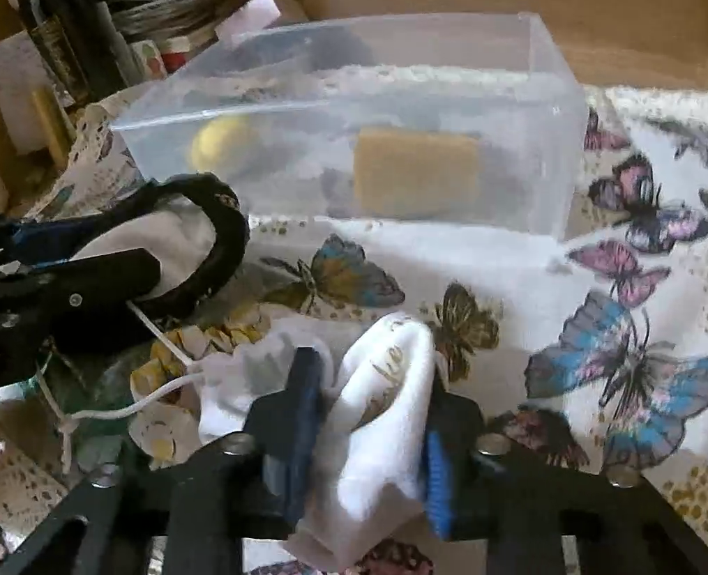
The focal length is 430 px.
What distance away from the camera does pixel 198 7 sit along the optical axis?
32.6cm

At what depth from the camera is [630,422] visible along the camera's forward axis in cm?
11.8

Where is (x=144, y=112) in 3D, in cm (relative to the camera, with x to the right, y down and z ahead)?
(-13.4, -10.9, 23.4)

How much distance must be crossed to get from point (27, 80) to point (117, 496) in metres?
0.509

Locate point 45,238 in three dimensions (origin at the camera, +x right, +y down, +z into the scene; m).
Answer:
(-0.138, -0.019, 0.156)

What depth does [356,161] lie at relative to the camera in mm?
200

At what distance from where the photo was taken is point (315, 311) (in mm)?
189

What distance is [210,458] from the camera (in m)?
0.076

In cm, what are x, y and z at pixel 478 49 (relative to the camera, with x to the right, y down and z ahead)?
(9.2, -17.5, 27.4)

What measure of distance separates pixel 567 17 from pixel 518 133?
0.283 m

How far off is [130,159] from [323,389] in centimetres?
31.7

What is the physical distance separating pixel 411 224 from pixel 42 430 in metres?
0.209

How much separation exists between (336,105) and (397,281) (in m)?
0.084

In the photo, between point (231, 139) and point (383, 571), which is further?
point (231, 139)

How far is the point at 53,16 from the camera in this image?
256 mm

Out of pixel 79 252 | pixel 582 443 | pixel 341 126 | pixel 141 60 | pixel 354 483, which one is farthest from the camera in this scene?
pixel 141 60

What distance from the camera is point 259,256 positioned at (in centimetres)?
21.9

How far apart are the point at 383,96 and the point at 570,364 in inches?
5.15

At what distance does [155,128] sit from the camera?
208mm

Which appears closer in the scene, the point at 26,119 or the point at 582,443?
the point at 582,443

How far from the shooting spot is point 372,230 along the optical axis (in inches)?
8.67

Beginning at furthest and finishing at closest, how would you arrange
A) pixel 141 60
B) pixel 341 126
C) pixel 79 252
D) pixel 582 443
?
pixel 141 60 > pixel 341 126 > pixel 79 252 > pixel 582 443
